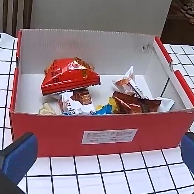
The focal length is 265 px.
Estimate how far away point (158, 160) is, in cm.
41.4
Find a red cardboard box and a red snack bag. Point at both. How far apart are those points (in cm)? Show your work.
Red cardboard box: pixel (105, 132), depth ≈ 36.1 cm
Red snack bag: pixel (70, 75), depth ≈ 45.8 cm
Gap across the image ≈ 9.9 cm
Depth gap = 45.8 − 36.1 = 9.7 cm
Total distance = √(gap across the image² + depth gap²) = √(9.9² + 9.7²) = 13.9 cm
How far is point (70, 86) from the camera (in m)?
0.458
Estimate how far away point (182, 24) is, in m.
2.635
